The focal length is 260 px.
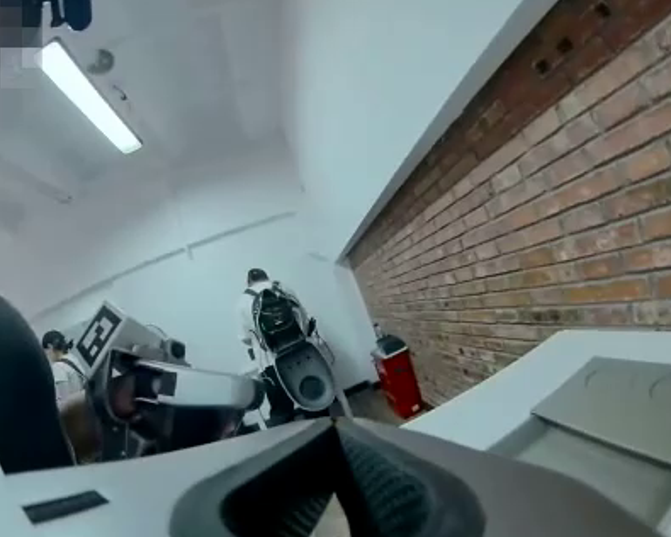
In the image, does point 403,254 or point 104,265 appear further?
point 104,265

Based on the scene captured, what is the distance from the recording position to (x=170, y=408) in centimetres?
16.6

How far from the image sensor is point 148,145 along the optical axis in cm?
214.4

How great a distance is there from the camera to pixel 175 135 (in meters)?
2.196

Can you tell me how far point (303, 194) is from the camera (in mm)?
2712

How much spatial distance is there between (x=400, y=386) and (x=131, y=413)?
1.915 meters

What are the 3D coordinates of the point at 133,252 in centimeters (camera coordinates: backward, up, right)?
(-241.3, 19.9, -222.9)

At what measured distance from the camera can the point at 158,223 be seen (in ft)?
8.156

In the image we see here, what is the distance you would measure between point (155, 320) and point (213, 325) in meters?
0.666

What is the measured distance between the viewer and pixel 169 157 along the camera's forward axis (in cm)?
244.8

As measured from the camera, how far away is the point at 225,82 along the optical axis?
6.132ft

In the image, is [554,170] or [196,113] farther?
[196,113]

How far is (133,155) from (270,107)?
1521mm

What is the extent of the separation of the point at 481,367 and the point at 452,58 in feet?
3.650

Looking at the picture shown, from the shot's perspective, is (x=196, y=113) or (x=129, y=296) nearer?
(x=196, y=113)

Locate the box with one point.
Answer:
[629, 415]

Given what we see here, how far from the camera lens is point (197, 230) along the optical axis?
253.7 cm

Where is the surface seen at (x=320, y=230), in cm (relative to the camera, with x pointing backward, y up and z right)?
(-265.0, 39.9, -16.0)
